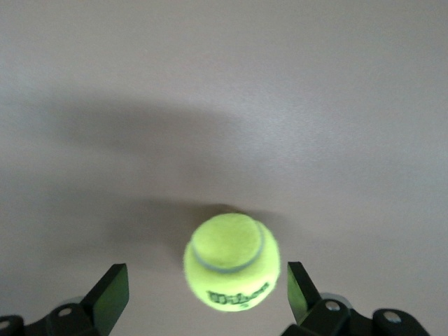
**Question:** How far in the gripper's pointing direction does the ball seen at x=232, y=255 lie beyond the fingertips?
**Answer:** 0.007 m

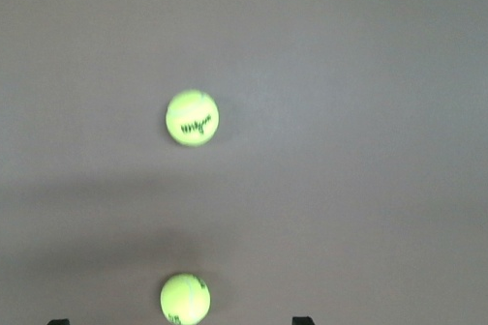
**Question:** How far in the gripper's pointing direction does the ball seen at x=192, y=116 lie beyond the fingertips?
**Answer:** 0.306 m

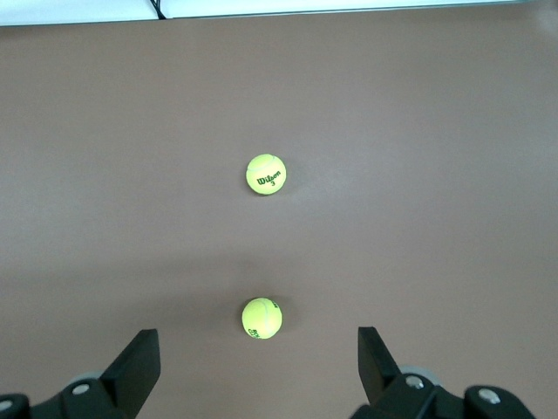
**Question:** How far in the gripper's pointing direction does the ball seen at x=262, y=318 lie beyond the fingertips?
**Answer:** 0.374 m

